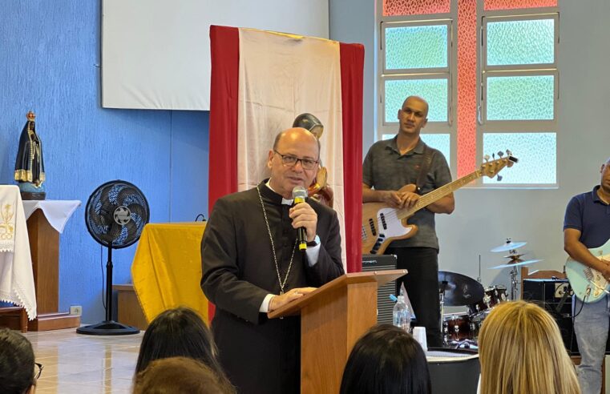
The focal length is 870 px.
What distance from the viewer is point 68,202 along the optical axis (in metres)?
7.98

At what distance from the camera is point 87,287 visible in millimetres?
8789

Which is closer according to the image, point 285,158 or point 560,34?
point 285,158

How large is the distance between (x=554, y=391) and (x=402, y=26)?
7.96 meters

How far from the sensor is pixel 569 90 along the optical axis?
9094 mm

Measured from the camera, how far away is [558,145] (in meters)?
9.12

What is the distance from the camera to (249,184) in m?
3.97

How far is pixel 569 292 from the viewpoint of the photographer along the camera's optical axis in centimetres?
706

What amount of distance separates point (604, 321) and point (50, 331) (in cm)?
479

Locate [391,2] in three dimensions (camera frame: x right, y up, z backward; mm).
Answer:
(971, 2181, -9773)

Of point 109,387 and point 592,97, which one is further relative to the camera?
point 592,97

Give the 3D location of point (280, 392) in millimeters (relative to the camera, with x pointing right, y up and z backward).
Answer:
(-87, -685, -3045)

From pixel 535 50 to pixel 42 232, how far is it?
5.37m

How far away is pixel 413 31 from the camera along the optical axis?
967cm

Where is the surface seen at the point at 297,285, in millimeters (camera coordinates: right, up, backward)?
(-26, -320, -3145)

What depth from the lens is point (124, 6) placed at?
8.88m

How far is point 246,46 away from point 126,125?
5.38 metres

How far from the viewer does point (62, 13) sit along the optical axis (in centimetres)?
862

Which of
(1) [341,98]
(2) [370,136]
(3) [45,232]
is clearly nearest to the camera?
(1) [341,98]

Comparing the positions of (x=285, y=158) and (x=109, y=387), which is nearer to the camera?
(x=285, y=158)

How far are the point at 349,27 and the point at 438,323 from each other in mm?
5024

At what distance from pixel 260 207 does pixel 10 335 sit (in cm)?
130

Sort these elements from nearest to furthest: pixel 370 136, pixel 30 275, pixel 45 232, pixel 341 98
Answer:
pixel 341 98 < pixel 30 275 < pixel 45 232 < pixel 370 136
